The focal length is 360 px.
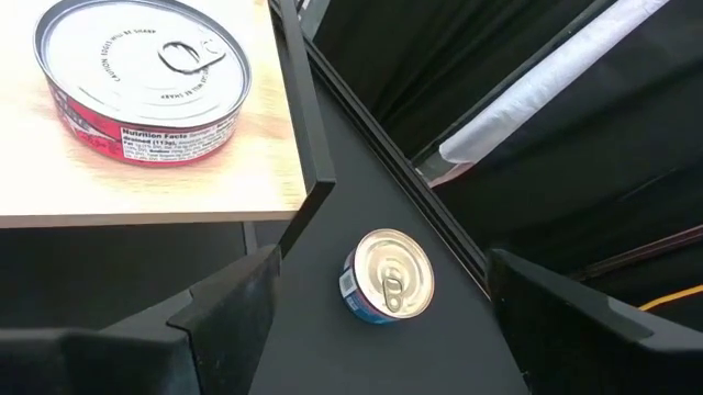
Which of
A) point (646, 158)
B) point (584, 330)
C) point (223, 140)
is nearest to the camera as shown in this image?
point (584, 330)

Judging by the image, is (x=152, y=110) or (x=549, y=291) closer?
(x=549, y=291)

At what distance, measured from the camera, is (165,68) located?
0.165 meters

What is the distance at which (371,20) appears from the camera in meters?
1.352

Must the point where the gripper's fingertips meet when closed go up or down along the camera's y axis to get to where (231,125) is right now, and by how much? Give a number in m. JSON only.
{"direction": "up", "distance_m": 0.056}

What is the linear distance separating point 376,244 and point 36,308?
0.843ft

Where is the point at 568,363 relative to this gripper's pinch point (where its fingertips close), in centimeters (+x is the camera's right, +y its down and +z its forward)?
(3.3, 1.5, -3.8)

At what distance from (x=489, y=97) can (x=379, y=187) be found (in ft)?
3.072

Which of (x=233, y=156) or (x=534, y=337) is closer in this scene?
(x=534, y=337)

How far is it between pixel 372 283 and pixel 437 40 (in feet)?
3.748

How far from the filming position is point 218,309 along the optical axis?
66mm

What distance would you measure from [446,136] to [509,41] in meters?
0.402

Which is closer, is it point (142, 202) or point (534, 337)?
point (534, 337)

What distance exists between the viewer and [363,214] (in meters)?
0.402

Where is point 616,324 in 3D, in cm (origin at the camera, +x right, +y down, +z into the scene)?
(4.7, 2.2, 6.2)

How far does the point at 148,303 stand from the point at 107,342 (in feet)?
0.881

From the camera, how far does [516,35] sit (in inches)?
41.85

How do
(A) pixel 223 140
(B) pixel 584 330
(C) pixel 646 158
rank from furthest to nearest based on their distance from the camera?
(C) pixel 646 158 → (A) pixel 223 140 → (B) pixel 584 330

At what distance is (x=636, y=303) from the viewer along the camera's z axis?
136.8 centimetres

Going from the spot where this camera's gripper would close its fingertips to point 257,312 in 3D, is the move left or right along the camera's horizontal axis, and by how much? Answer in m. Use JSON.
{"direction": "left", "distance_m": 0.034}

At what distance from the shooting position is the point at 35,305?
0.779 ft

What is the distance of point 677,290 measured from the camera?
126.9cm

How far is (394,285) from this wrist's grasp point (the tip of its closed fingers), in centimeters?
22.8

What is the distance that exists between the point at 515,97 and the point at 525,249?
0.697 meters

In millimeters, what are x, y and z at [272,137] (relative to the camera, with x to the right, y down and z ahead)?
(-48, -37, 211)

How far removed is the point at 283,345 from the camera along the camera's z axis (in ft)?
0.971

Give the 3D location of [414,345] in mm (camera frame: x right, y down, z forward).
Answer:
(61, 145, 351)
